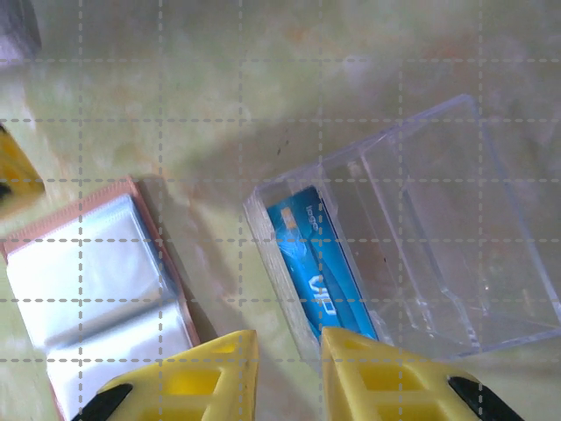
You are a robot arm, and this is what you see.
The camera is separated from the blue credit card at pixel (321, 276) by 17.2 cm.
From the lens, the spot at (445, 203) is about 19.7 cm away.
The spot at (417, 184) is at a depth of 19.9 cm.
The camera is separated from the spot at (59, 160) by 22.9 cm.
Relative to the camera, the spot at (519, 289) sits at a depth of 19.3 cm.
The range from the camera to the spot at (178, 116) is 21.9 cm.
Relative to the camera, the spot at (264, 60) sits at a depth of 21.2 cm.
